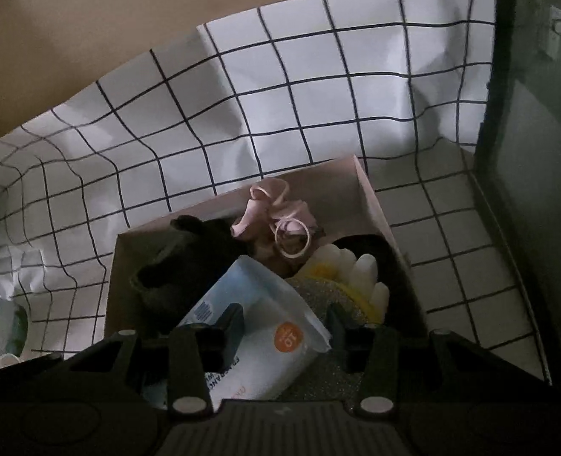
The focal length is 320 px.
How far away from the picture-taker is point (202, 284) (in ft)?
0.643

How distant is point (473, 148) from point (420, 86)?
0.087 m

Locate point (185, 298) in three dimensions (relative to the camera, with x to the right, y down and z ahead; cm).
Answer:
(-6.1, 4.5, 19.5)

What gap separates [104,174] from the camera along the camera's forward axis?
0.282m

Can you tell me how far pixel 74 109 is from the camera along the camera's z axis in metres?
0.203

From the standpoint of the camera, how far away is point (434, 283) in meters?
0.216

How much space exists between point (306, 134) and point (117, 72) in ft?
0.543

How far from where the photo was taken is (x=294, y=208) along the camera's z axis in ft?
0.717

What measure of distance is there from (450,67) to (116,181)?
1.023 feet

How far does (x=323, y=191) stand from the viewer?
23.5 centimetres

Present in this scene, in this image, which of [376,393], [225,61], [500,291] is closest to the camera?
[376,393]

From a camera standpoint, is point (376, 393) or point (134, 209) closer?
point (376, 393)

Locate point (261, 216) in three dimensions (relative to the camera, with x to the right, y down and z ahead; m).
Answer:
(-0.013, -0.008, 0.218)

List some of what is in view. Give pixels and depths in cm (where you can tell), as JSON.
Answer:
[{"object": "pack", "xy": [262, 303]}, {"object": "black-and-white checked cloth", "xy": [279, 99], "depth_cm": 24.5}, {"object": "pale pink box", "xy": [360, 188]}, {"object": "dark glass-fronted cabinet", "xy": [556, 205]}, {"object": "glittery sponge", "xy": [322, 295]}]

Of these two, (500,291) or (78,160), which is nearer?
(500,291)

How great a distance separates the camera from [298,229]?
0.218 meters

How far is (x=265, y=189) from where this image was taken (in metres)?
0.223

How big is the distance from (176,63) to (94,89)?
2.73 inches
